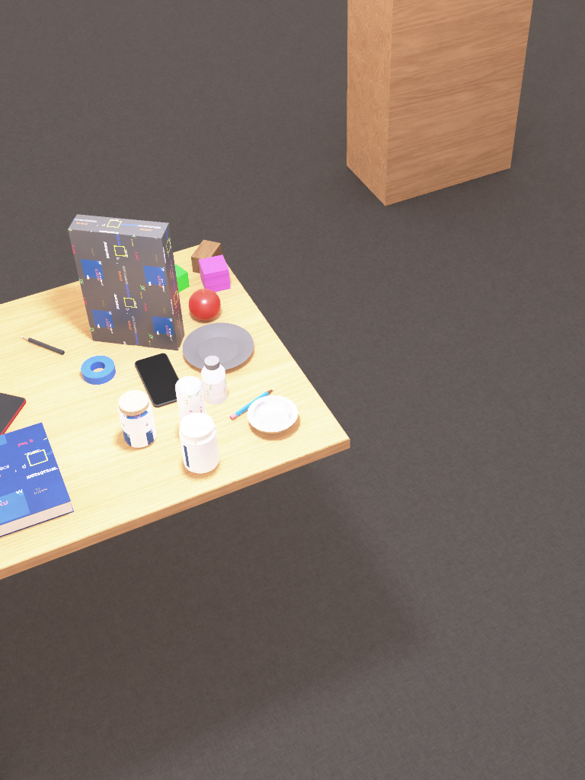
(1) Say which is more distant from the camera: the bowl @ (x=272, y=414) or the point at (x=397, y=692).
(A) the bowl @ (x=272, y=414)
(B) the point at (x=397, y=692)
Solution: (B) the point at (x=397, y=692)
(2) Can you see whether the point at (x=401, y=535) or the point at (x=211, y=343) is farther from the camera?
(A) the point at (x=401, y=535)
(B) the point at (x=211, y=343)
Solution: (A) the point at (x=401, y=535)
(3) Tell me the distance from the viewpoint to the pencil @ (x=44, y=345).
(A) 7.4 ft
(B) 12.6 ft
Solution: (A) 7.4 ft
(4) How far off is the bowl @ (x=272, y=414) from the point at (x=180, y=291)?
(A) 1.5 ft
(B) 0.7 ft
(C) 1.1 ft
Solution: (A) 1.5 ft
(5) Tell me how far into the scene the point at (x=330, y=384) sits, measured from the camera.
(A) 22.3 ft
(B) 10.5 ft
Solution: (B) 10.5 ft
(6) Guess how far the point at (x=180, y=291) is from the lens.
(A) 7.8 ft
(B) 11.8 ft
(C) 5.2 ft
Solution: (A) 7.8 ft
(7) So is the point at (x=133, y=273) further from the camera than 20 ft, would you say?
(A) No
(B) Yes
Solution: (A) No
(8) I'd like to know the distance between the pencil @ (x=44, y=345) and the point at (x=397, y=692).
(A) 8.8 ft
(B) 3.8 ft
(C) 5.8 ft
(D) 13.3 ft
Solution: (B) 3.8 ft
